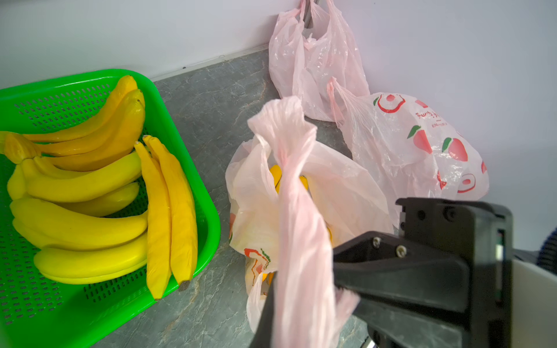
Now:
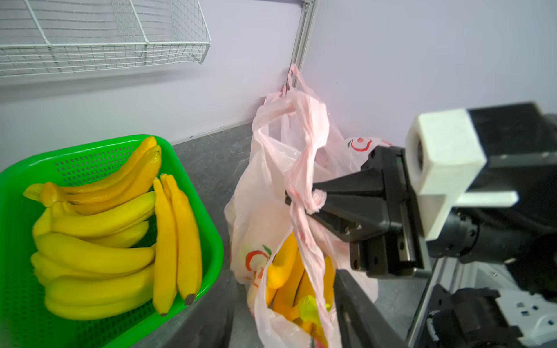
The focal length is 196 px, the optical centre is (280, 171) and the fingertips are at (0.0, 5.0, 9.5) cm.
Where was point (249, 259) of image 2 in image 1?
[247, 252]
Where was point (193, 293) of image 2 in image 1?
[188, 279]
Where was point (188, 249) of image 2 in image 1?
[181, 226]
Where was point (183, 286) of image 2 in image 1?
[177, 272]
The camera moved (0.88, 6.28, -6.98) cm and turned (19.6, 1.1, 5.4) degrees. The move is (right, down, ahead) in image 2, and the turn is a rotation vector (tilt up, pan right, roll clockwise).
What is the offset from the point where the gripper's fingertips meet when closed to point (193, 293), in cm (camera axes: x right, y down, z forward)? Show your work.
Match in image 1: (188, 279)
Lens distortion: small
With the camera's turn undone = (188, 279) rotated by (-19.6, -1.1, -5.4) degrees = (170, 407)
Parallax in y = 407 - 293 = 114 px
Pixels from centre = 407 - 171 = 236 px
Depth = (focal length × move down - pixels from centre × move ahead) / parallax = (196 × 6.28 - 236 × (-6.98)) / 114 = (1230.88 - (-1647.28)) / 114 = 2878.16 / 114 = 25.2 cm
Right of the camera ≈ -11.3 cm
Down from the camera ≈ 14.7 cm
Offset = (right, down, depth) - fingertips = (-11.3, 14.7, 25.2) - (0.0, 5.0, 9.5) = (-11.3, 9.7, 15.7) cm
Between the fingers? no
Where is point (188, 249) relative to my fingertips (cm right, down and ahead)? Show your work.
Match in image 1: (181, 226)
Lens distortion: small
With the camera's turn undone = (181, 226) rotated by (-19.6, -1.1, -5.4) degrees = (167, 323)
Parallax in y = 323 - 249 = 74 px
Pixels from centre = 323 - 171 = 152 px
Depth = (focal length × move down - pixels from centre × move ahead) / parallax = (196 × 6.28 - 152 × (-6.98)) / 74 = (1230.88 - (-1060.96)) / 74 = 2291.84 / 74 = 31.0 cm
Right of the camera ≈ -14.7 cm
Down from the camera ≈ 11.5 cm
Offset = (right, down, depth) - fingertips = (-14.7, 11.5, 31.0) - (0.0, 5.0, 9.5) = (-14.7, 6.5, 21.5) cm
Between the fingers? no
